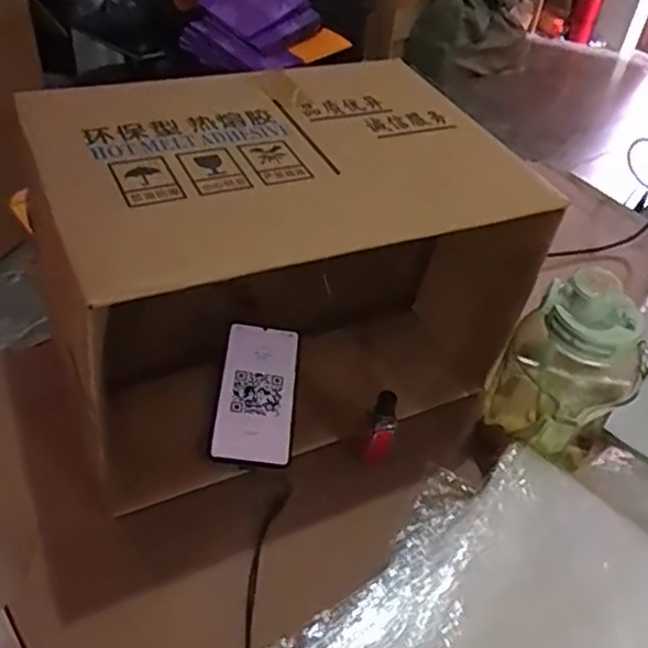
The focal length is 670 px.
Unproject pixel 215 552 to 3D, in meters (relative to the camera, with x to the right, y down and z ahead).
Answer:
(-0.088, 0.186, 0.546)

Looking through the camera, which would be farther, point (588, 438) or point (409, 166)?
point (588, 438)

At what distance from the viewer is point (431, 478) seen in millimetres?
627

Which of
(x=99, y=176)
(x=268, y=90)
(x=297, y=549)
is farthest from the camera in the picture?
(x=268, y=90)

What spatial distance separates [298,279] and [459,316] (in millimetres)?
203

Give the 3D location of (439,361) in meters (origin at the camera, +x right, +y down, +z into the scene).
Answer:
(0.131, 0.042, 0.759)

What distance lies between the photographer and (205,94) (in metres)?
0.645

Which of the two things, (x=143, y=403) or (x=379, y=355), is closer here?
(x=143, y=403)

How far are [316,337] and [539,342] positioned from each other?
9.30 inches

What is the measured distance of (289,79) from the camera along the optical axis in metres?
0.644

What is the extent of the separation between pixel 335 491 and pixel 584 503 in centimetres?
21.1

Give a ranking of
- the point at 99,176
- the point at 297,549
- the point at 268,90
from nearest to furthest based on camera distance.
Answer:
the point at 99,176, the point at 297,549, the point at 268,90

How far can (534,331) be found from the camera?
0.598 metres

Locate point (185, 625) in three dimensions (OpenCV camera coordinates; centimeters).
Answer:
(-11.6, 25.1, 56.1)

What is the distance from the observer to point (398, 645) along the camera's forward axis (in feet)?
1.506

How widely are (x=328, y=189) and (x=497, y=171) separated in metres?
0.150

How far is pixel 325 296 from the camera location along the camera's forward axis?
0.681 meters

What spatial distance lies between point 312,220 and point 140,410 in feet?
0.826

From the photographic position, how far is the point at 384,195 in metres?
0.521

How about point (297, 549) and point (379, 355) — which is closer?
point (297, 549)

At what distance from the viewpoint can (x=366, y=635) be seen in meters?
0.475

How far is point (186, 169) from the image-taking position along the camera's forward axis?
506mm

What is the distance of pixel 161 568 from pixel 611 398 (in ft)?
1.295
